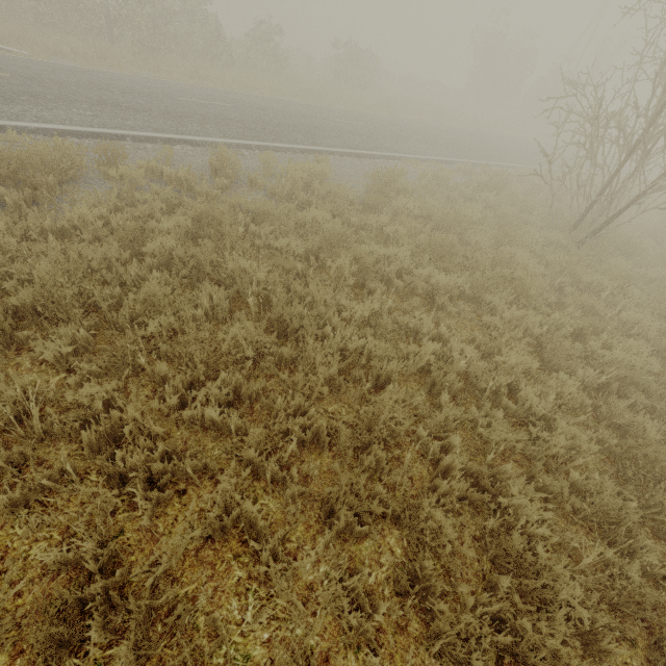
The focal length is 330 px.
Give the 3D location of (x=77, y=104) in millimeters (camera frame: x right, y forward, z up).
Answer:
(-6329, 8250, 5659)

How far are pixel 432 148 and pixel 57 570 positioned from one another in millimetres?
16406

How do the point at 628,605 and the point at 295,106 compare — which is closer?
the point at 628,605

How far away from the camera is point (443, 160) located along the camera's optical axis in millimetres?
13336

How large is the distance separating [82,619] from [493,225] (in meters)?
10.1

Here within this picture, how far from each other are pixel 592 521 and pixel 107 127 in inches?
441

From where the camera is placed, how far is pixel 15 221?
4.35 meters

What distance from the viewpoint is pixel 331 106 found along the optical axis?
1692 cm

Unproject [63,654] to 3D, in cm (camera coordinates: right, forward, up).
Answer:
(-155, 192, -185)

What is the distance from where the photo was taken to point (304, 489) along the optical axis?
2865 millimetres

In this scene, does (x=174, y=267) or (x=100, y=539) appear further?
(x=174, y=267)

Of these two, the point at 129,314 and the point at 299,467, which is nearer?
the point at 299,467

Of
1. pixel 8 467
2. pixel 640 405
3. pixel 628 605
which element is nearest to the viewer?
pixel 8 467

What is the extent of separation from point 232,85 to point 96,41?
6555 millimetres

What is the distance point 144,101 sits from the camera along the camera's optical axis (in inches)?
380

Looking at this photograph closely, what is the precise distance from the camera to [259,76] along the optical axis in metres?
19.0

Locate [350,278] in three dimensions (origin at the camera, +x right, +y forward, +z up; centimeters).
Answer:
(26, 501, 82)

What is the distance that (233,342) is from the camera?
145 inches

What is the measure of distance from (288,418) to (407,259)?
4.27 m

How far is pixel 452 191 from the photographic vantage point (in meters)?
10.7

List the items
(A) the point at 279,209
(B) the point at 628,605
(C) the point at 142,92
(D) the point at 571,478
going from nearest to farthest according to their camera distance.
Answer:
(B) the point at 628,605
(D) the point at 571,478
(A) the point at 279,209
(C) the point at 142,92

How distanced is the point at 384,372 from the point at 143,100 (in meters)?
11.1

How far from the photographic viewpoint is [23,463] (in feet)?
8.84
